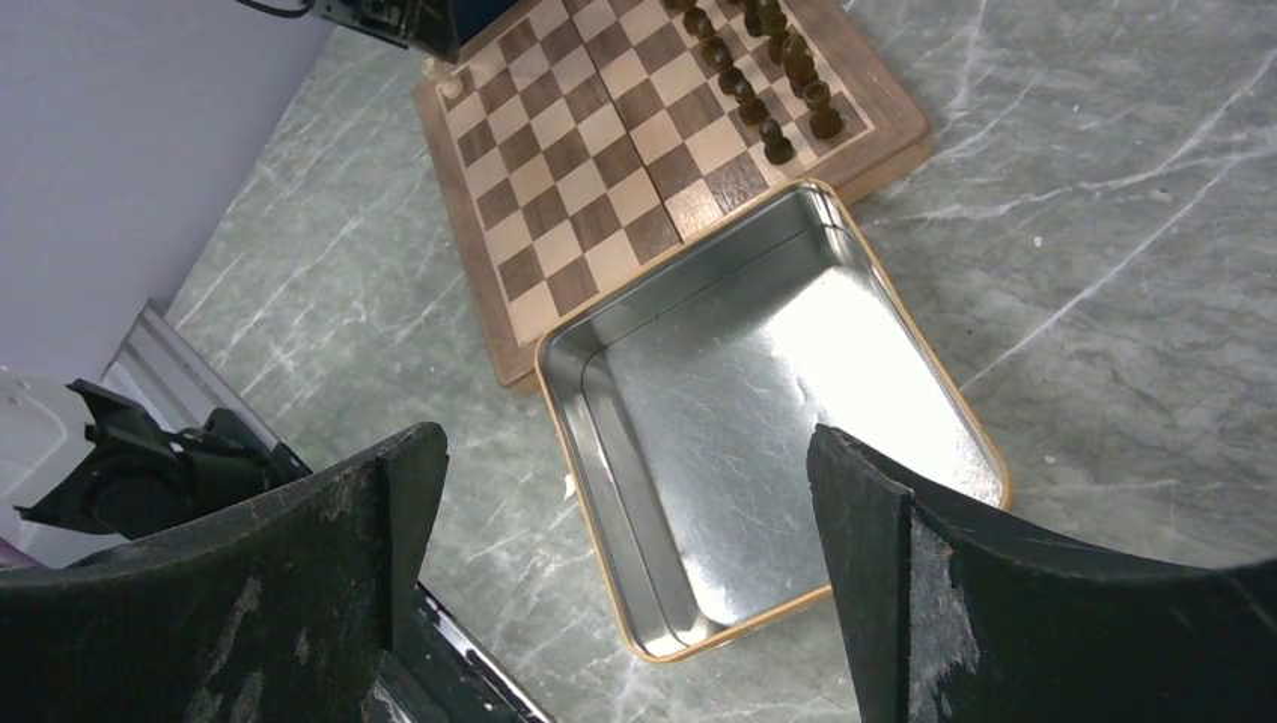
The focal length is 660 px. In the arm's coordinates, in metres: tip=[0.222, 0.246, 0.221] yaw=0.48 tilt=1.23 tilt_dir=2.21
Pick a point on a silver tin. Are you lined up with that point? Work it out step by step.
Silver tin: at (783, 362)
Where the gripper would land, going straight down: (813, 517)
Error right in the image ≈ -0.009 m
Error up in the image ≈ 0.082 m
Image right, in the arm's axes = (cos(yaw), sin(yaw)) = (cos(0.48), sin(0.48)) = (0.887, 0.462)
Image up, in the arm's axes = (-sin(yaw), cos(yaw)) = (-0.462, 0.887)
Move = error right × image right + error up × image up = -0.009 × (0.887, 0.462) + 0.082 × (-0.462, 0.887) = (-0.046, 0.069) m
Goal = tip + move = (0.222, 0.246) + (-0.046, 0.069) = (0.176, 0.315) m
Distance to move = √((-0.046)² + 0.069²) = 0.083 m
Lined up (within 0.02 m)? 0.083 ≥ 0.02, so no
